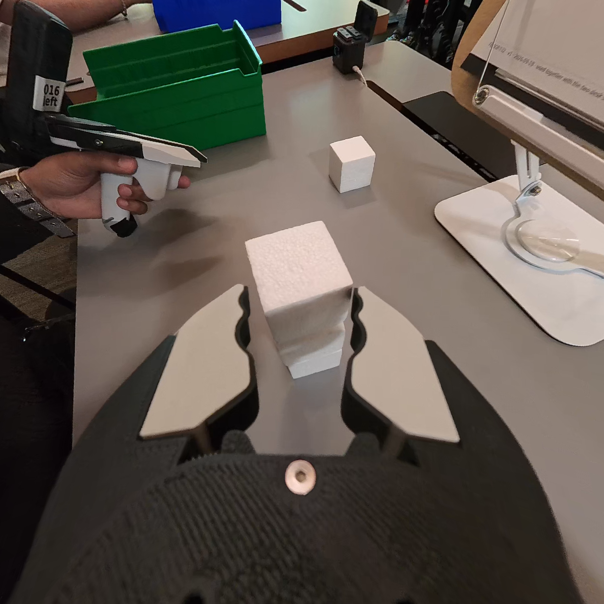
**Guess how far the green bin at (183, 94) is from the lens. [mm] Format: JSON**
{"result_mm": 373}

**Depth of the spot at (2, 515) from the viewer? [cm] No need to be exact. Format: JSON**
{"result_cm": 22}

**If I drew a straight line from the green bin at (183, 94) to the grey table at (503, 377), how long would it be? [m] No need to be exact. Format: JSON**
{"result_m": 0.54}

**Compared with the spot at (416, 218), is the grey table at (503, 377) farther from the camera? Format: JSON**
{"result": false}

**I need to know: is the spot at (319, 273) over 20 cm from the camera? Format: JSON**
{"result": false}

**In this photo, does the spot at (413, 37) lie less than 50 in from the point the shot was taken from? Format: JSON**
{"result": false}

